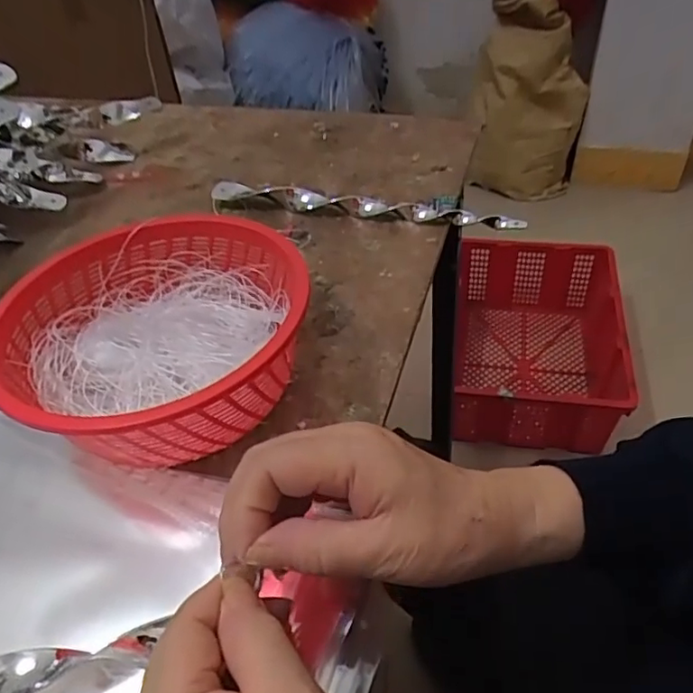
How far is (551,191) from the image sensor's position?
6.216ft

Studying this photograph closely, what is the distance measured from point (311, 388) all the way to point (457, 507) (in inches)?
6.84

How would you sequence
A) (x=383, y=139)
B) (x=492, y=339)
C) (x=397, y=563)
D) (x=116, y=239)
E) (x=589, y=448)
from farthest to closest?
(x=492, y=339), (x=589, y=448), (x=383, y=139), (x=116, y=239), (x=397, y=563)

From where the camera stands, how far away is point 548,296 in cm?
145.7

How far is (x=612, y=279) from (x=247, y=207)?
0.938 meters

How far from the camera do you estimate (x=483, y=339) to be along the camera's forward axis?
4.720 feet

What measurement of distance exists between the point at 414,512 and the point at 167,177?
1.670 ft

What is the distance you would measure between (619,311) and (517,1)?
0.981 metres

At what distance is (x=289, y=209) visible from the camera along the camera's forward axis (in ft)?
1.832

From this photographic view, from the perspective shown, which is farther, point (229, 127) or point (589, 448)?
point (589, 448)

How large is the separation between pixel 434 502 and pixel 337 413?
0.148 metres

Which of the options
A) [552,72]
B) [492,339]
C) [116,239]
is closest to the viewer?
[116,239]

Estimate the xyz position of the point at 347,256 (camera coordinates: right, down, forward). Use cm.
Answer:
(0.2, -7.4, 49.1)

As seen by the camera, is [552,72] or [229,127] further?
[552,72]

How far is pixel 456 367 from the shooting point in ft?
4.466

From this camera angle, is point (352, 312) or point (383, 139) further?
point (383, 139)

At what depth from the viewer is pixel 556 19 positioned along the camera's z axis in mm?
1625

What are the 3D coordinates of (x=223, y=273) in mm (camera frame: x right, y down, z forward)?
(-86, -50, 421)

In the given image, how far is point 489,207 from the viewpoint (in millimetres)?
1918

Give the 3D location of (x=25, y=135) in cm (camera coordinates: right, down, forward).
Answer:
(-31.9, -20.9, 61.9)

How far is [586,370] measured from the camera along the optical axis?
52.16 inches

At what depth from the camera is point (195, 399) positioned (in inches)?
11.35

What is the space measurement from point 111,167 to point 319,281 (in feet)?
1.041
